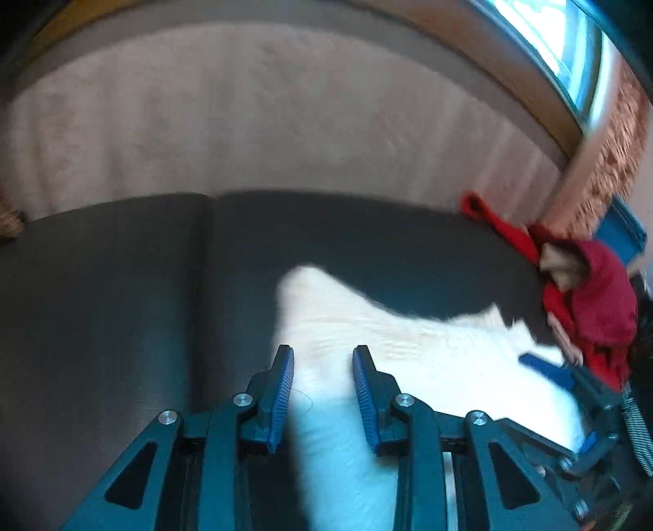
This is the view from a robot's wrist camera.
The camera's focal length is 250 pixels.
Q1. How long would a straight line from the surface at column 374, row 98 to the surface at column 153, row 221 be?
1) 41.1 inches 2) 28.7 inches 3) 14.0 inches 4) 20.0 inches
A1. 3) 14.0 inches

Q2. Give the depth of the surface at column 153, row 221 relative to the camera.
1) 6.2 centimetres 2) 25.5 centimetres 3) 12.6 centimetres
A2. 2) 25.5 centimetres

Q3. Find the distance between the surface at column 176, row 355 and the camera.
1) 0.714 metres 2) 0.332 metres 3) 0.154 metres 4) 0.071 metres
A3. 3) 0.154 metres

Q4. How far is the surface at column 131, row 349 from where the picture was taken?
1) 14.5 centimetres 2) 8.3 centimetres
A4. 1) 14.5 centimetres

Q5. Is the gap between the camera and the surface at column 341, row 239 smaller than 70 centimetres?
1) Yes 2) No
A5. 1) Yes

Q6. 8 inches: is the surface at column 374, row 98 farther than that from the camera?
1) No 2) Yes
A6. 2) Yes

